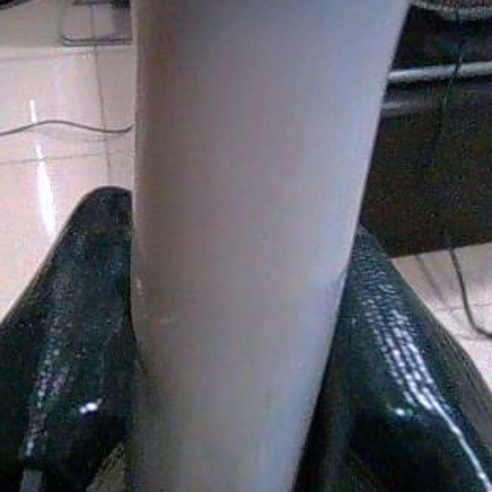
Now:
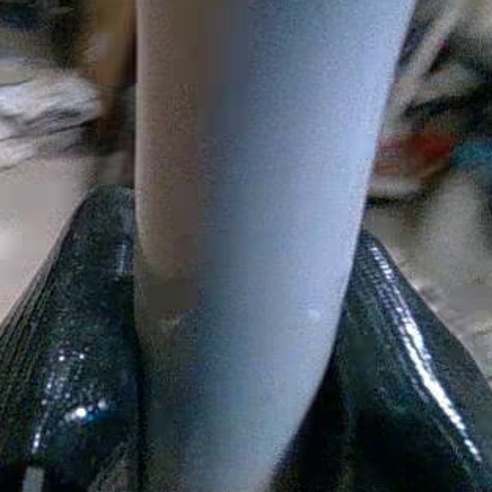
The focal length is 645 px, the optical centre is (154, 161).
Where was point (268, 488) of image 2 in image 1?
on the gripper
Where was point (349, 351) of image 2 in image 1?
on the gripper
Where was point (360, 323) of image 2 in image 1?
on the gripper
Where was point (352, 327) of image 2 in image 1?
on the gripper
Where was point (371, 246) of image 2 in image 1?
on the gripper
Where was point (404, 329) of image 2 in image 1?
on the gripper
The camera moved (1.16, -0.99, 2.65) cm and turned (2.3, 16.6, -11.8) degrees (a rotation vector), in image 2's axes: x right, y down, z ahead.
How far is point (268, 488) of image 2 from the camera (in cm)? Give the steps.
In image 1: it moves with the camera, so can't triangulate
Depth by eye ~ 6.5 cm
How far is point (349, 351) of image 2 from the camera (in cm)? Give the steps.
In image 1: it moves with the camera, so can't triangulate
Depth by eye ~ 6.1 cm
